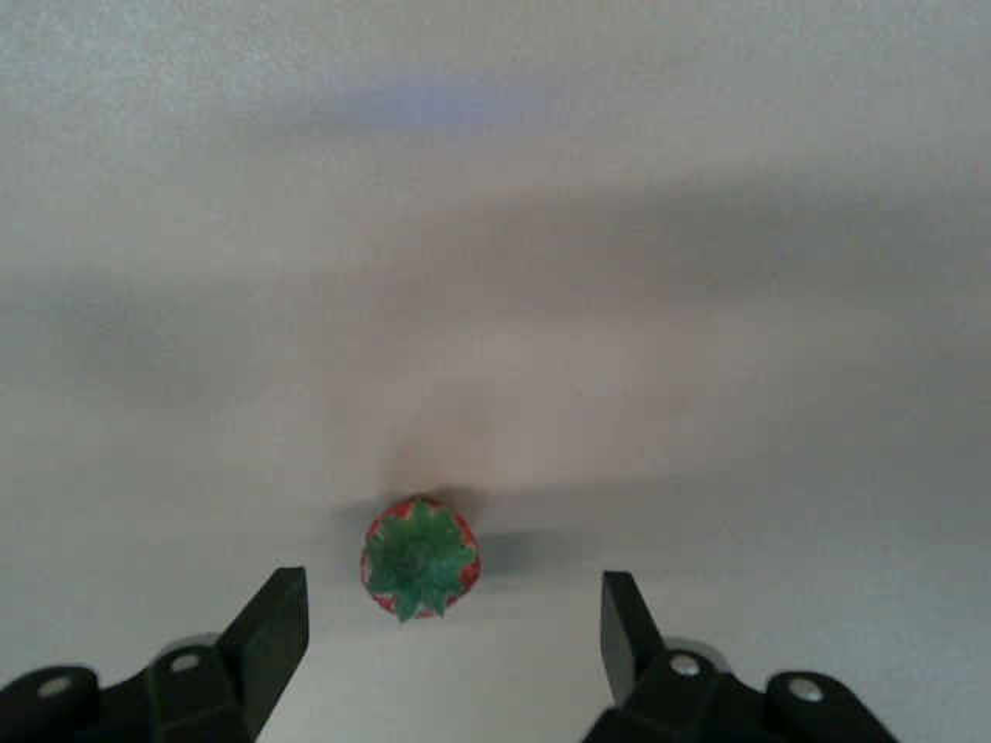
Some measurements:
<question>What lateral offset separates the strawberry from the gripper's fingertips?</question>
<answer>Left by 1.0 cm.</answer>
